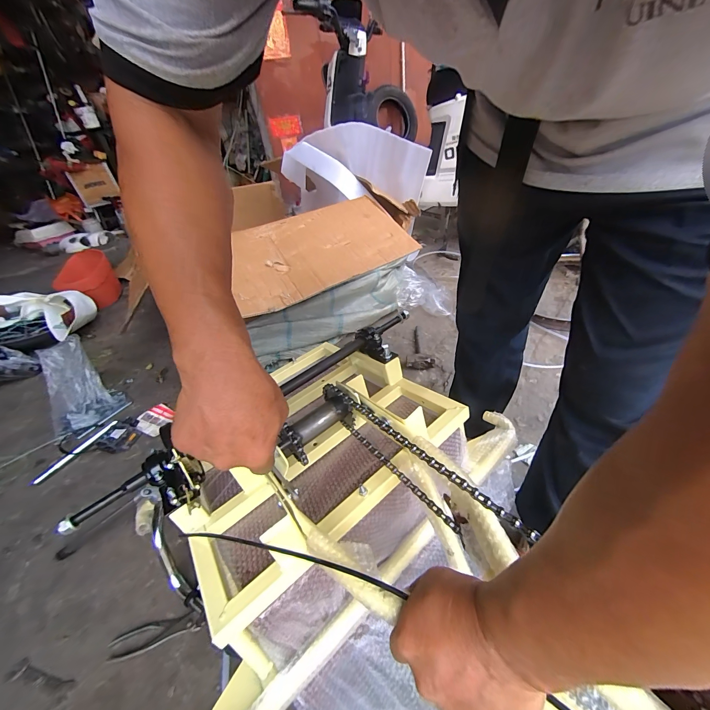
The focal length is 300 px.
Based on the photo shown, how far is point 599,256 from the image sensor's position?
14.20 inches

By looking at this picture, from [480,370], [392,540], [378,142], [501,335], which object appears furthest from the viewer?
[378,142]

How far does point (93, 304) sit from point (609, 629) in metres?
1.966

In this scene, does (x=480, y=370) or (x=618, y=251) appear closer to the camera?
(x=618, y=251)

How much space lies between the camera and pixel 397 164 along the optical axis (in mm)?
1419

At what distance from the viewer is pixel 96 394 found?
1.018 m

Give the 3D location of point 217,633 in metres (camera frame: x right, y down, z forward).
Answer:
(-0.150, 0.304, 0.332)

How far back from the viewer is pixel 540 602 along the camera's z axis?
5.89 inches

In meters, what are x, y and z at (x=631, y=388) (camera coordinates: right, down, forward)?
(0.314, 0.038, 0.346)

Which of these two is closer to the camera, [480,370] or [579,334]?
[579,334]

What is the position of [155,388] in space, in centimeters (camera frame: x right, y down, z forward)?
(-77.6, 12.9, 118.2)

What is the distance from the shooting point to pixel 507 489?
1.923ft

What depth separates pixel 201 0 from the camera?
0.184 meters

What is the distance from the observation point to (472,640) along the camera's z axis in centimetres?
20.6

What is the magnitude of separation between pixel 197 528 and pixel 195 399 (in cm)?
33.1

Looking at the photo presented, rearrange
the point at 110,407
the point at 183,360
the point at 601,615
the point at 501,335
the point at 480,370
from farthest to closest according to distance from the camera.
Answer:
the point at 110,407 → the point at 480,370 → the point at 501,335 → the point at 183,360 → the point at 601,615

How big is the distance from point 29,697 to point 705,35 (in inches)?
44.05

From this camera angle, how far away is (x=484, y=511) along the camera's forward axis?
311 millimetres

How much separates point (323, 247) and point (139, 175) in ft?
2.598

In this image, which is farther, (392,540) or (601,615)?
(392,540)

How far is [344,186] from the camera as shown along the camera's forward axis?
1.248 meters

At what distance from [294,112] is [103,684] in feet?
9.102

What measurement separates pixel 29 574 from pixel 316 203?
6.245ft
